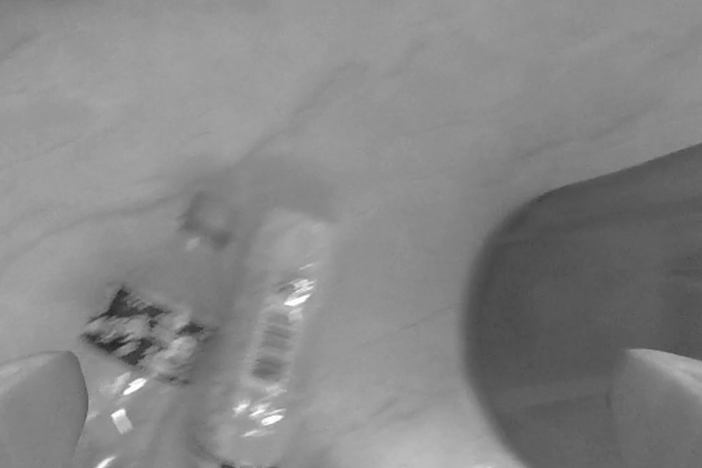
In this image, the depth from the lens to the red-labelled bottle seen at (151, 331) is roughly 25.5 cm.
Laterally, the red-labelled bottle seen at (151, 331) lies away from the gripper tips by 9.1 cm to the left.
